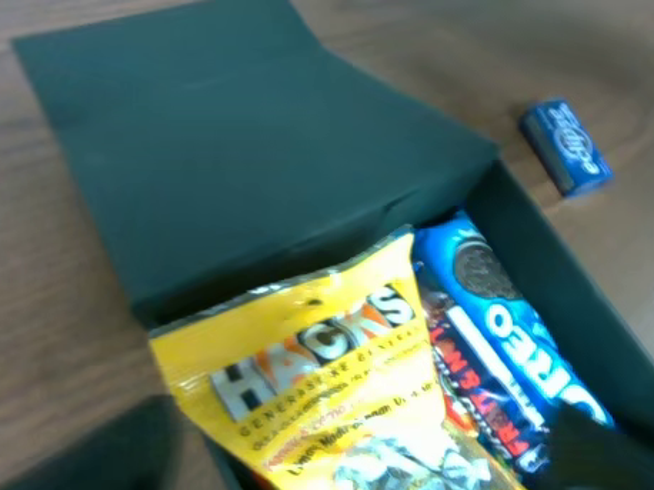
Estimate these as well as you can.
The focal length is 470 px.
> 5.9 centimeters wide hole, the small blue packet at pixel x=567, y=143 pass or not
Yes
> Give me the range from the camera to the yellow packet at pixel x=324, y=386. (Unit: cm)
17.7 centimeters
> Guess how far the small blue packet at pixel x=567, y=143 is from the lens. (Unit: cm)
35.5 centimeters
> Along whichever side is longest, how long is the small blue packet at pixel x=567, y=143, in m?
0.080 meters
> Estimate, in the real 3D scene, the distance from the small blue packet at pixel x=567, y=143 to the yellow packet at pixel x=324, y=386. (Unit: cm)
28.4 centimeters
